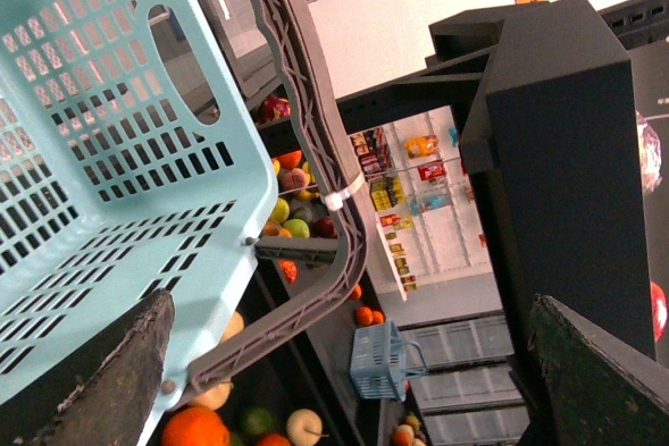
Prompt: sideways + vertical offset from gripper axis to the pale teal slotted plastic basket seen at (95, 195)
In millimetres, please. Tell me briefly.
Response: Shift 219 millimetres left and 138 millimetres down.

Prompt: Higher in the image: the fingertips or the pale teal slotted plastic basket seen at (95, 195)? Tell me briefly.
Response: The pale teal slotted plastic basket seen at (95, 195) is higher in the image.

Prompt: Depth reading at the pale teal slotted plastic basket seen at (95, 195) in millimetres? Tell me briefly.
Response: 442 millimetres, roughly.

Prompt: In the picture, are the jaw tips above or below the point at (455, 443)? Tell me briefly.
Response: In the picture, the jaw tips are above the point at (455, 443).

